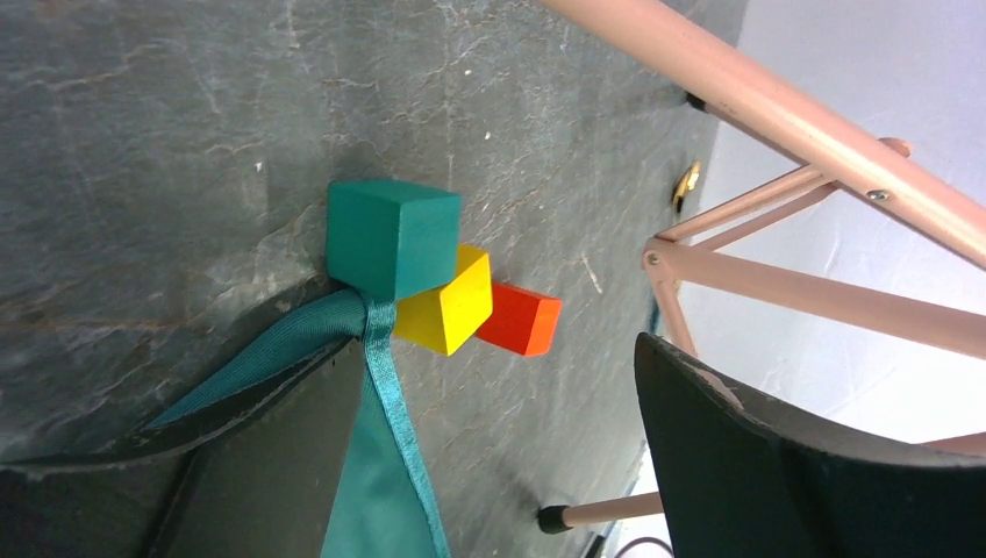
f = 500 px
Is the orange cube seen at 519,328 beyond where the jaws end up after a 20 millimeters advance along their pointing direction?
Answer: Yes.
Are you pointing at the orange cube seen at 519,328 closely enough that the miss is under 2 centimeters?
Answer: No.
